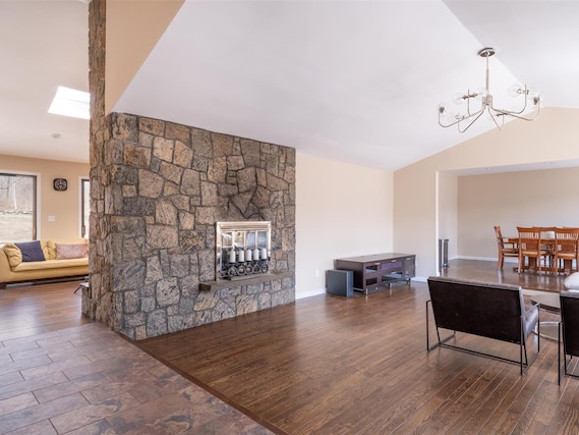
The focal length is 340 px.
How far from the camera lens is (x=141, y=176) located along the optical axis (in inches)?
149

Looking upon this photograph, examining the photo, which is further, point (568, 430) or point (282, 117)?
point (282, 117)

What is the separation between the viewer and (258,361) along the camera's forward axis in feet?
10.6

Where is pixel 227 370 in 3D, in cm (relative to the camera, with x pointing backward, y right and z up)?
(-303, -55, -135)

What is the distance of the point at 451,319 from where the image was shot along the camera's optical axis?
3439mm

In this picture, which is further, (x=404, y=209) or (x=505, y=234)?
(x=505, y=234)

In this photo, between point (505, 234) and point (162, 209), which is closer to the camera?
point (162, 209)

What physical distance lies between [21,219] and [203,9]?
7318 millimetres

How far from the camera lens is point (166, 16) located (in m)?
2.71

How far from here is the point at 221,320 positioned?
452cm

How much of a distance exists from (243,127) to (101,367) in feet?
10.3

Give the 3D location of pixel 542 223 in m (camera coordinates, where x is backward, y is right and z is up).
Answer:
(-9.05, 6.54, -0.16)

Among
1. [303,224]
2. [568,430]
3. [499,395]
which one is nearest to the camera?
[568,430]

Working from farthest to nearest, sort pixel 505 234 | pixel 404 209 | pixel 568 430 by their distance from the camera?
pixel 505 234 > pixel 404 209 > pixel 568 430

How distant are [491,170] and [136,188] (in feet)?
23.5

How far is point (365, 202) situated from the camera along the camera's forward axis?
7243 mm

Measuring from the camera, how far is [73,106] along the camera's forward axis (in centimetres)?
570

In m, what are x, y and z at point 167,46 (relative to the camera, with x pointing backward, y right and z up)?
(-2.86, -1.03, 1.44)

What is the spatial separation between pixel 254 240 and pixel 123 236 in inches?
75.1

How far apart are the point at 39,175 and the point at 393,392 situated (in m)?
8.32

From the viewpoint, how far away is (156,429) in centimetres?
201

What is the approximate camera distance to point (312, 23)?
2907 mm

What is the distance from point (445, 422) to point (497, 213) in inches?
353
